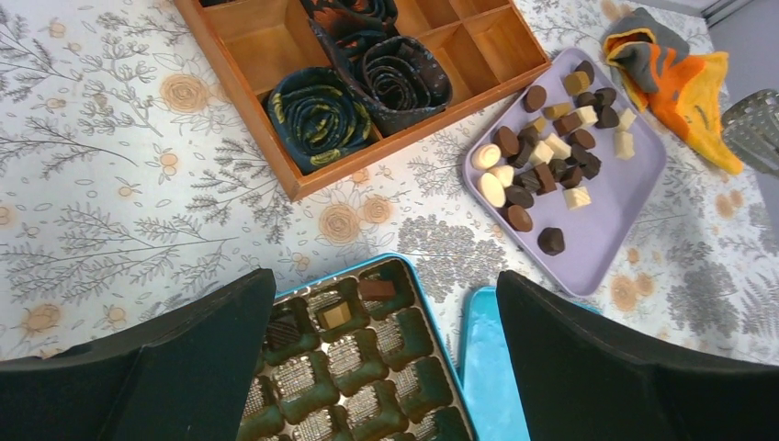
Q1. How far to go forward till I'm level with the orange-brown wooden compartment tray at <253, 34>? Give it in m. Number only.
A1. 0.307

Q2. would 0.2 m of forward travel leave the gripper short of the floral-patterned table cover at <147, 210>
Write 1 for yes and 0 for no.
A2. 0

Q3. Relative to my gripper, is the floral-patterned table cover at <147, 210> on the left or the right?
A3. left

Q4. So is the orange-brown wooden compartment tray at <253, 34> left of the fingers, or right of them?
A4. left

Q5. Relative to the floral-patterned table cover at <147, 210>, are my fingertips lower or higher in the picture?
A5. lower

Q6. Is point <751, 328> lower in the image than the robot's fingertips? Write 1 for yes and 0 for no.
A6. 1

